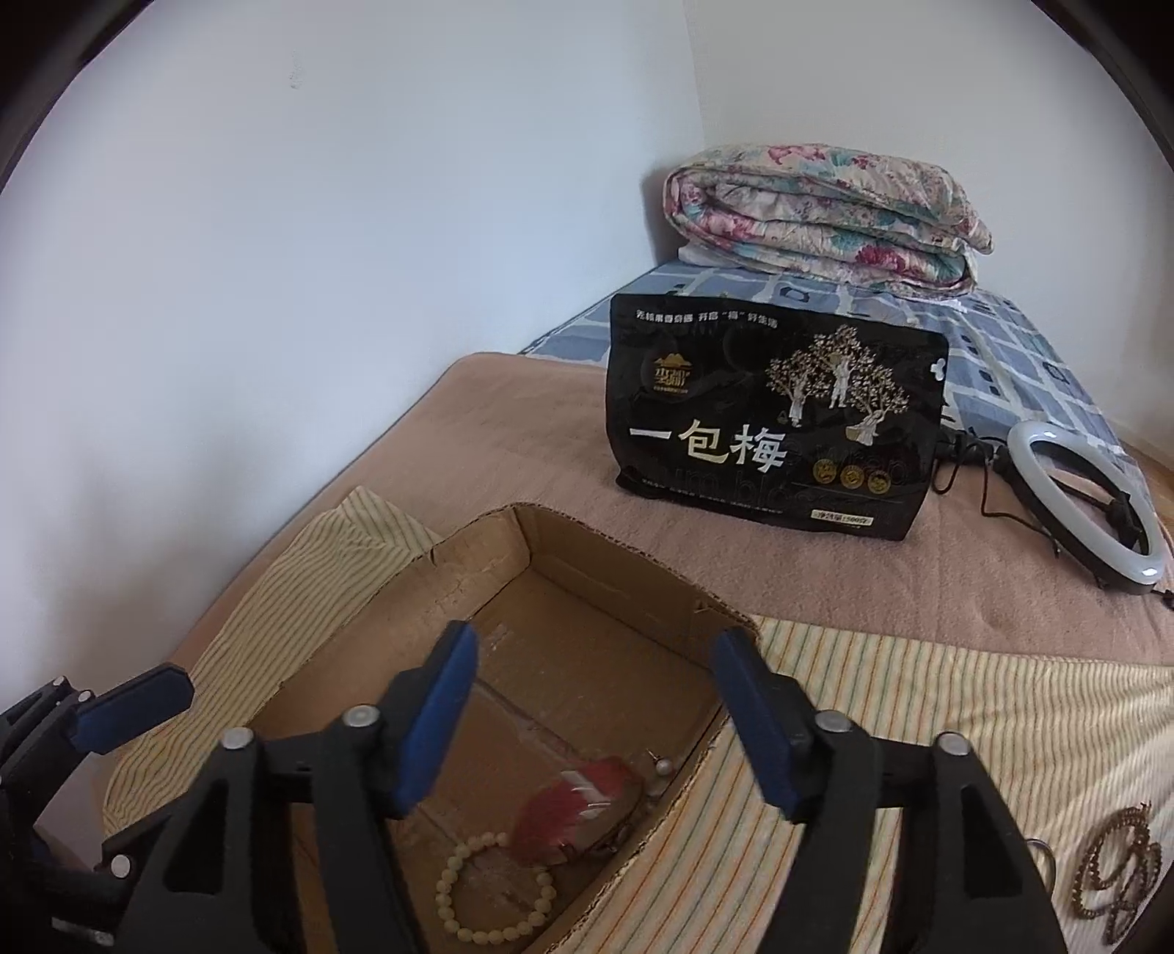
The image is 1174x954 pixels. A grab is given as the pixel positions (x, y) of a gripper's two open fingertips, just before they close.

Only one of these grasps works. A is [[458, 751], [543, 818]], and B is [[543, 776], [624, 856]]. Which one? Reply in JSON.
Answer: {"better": "B", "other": "finger_hits_object"}

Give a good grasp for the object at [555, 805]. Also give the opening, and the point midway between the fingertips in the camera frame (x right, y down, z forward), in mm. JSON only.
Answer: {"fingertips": [[542, 782], [615, 862]], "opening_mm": 53, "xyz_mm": [-6, 142, 169]}

